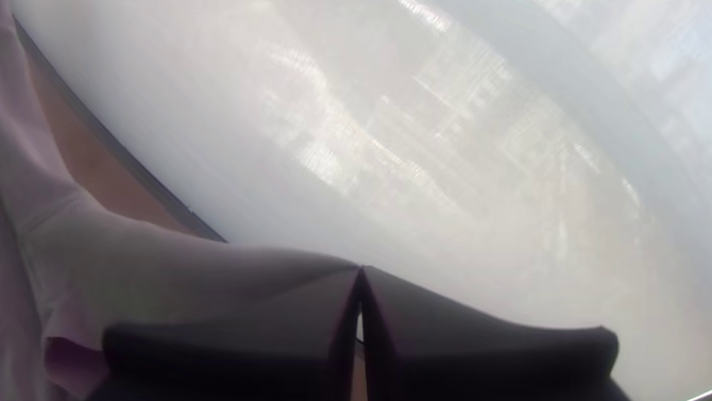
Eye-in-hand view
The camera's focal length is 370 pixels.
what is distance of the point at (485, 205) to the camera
35.6 cm
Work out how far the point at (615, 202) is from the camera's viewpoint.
29.2 cm
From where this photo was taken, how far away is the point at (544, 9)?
24.1 cm
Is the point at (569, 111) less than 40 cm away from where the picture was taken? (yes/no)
yes
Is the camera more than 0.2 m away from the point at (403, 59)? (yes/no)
yes
